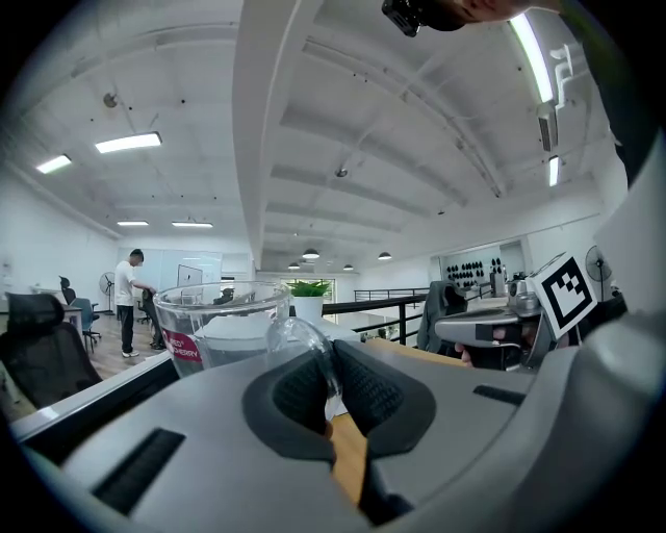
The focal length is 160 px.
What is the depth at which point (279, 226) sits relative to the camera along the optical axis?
5538mm

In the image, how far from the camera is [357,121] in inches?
82.40

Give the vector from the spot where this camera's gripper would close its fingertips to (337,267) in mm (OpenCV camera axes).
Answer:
(251, 28, 7693)

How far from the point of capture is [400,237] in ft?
22.817

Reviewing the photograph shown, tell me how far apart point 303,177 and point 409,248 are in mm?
5424

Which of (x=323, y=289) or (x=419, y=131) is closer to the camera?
(x=323, y=289)

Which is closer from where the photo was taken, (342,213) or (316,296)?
(316,296)

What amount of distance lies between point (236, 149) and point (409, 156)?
3.406m

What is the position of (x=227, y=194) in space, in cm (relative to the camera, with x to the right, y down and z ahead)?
(-289.7, -197.0, 365.7)

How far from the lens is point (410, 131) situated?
2191mm

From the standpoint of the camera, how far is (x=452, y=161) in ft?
9.113

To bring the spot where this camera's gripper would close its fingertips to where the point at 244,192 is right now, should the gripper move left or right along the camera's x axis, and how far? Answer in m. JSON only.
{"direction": "left", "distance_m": 0.990}

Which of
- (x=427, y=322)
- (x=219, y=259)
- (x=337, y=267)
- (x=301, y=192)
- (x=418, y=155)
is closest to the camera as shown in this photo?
(x=427, y=322)

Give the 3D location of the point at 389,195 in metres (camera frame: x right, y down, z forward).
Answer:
(1.709, -2.101, 4.323)

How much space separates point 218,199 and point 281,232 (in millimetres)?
2493

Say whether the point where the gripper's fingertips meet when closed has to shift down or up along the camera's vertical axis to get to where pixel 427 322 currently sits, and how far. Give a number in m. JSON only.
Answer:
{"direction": "down", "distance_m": 0.539}

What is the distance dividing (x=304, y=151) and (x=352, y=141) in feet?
3.190

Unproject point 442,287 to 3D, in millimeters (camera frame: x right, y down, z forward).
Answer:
(1185, 242, 1483)

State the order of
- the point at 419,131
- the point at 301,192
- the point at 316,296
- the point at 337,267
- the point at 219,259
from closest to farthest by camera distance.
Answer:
the point at 316,296, the point at 419,131, the point at 301,192, the point at 219,259, the point at 337,267

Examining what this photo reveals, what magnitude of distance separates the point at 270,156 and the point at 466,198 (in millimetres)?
6057

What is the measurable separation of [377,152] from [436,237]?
16.240 feet

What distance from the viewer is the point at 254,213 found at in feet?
6.775

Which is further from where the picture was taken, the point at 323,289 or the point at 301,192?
the point at 301,192

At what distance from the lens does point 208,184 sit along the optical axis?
3133mm

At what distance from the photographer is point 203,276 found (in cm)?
442.5

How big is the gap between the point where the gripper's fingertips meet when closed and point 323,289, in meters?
0.444

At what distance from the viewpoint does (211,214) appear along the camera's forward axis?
4370 mm
